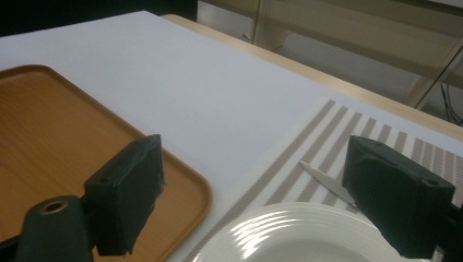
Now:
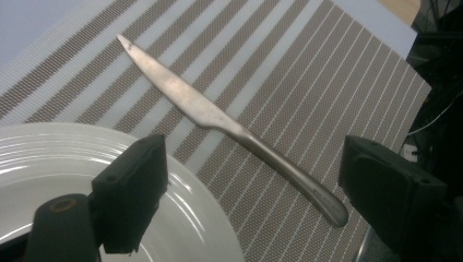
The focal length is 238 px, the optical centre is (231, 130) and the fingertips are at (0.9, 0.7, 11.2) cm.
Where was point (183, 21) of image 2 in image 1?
[335, 149]
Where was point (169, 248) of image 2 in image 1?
out of view
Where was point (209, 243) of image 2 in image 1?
out of view
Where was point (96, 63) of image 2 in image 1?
[291, 177]
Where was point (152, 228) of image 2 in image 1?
out of view
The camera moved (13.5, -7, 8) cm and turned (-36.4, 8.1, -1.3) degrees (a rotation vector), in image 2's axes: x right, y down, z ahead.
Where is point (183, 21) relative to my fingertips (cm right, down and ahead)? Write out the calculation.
Same point in image 1: (335, 149)
Lens distortion: small
With the camera's turn undone = (335, 149) rotated by (36.4, -8.1, 1.3) degrees = (311, -12)
Disparity in x = 311 - 183 = 128 px
Pixels from centre = 311 - 231 = 80 px
Depth = (focal length * move right - pixels from centre * move ahead) / disparity = (238 * 13.5 - 80 * 8) / 128 = (3213 - 640) / 128 = 2573 / 128 = 20.1 cm
Right of the camera = (x - centre x) * depth / focal length = (183 - 231) * 20.1 / 238 = -4.1 cm
Down from the camera = (y - centre y) * depth / focal length = (21 - 130) * 20.1 / 238 = -9.2 cm
Offset = (right, down, depth) - fingertips = (-4.1, -9.2, 20.1) - (0.9, 0.7, 11.2) = (-5.0, -9.9, 8.9) cm
Between the fingers? no
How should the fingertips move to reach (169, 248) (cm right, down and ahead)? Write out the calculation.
Same point in image 1: out of view, so can't triangulate
Depth: about 14.8 cm
Right of the camera = (x - centre x) * depth / focal length = (169 - 231) * 14.8 / 238 = -3.9 cm
Down from the camera = (y - centre y) * depth / focal length = (248 - 130) * 14.8 / 238 = 7.3 cm
Offset = (right, down, depth) - fingertips = (-3.9, 7.3, 14.8) - (0.9, 0.7, 11.2) = (-4.8, 6.6, 3.6) cm
Between the fingers? no
